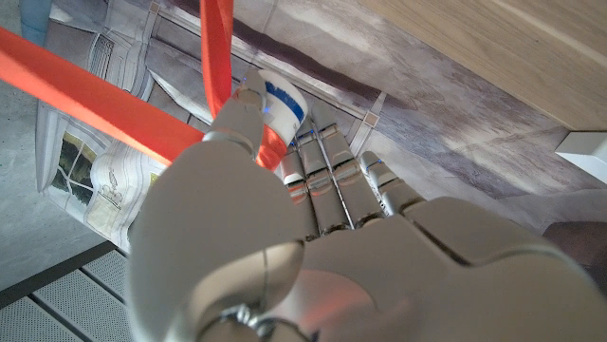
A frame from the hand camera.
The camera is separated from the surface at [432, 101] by 443 mm.
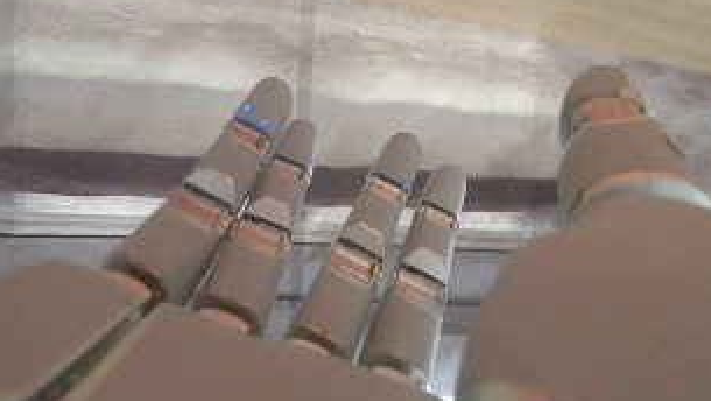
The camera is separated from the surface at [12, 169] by 424 mm.
